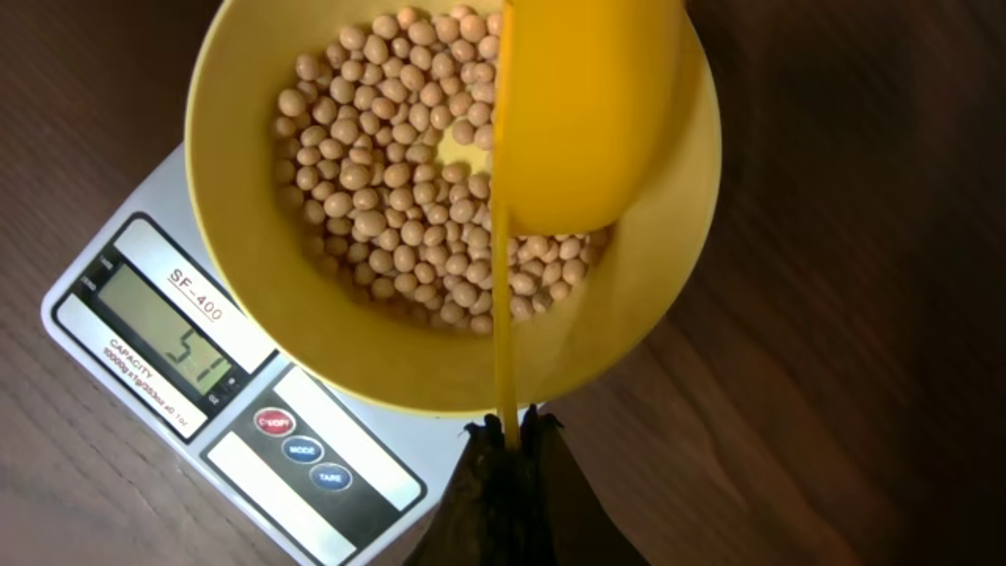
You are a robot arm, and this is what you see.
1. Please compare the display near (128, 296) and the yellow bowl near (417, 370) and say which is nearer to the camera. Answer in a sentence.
Of the display near (128, 296) and the yellow bowl near (417, 370), the one in front from the camera's view is the yellow bowl.
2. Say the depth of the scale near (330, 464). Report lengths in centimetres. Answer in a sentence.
Relative to the camera, the scale near (330, 464) sits at a depth of 18.5cm.
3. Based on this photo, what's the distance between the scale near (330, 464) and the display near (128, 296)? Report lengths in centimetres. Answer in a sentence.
The vector from the scale near (330, 464) to the display near (128, 296) has a length of 9.3cm.
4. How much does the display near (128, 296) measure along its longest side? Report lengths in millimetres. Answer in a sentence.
A ruler laid along the display near (128, 296) would read about 51mm.
